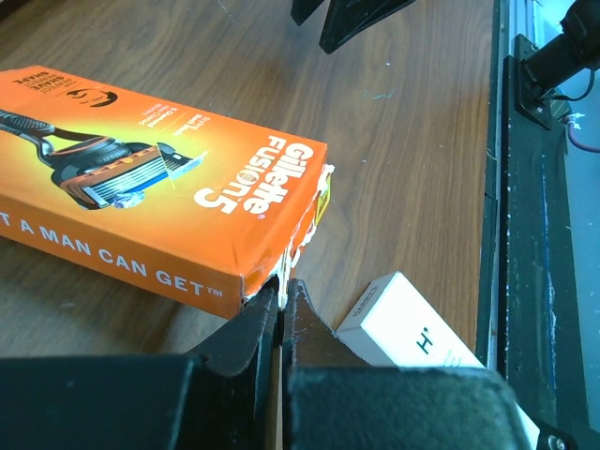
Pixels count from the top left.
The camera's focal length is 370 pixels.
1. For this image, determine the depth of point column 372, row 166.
342 millimetres
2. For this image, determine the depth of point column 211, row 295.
122 millimetres
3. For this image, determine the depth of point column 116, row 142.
158 millimetres
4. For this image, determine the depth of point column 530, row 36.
664 millimetres
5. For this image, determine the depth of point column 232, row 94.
293 millimetres
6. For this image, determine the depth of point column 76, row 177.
138 millimetres
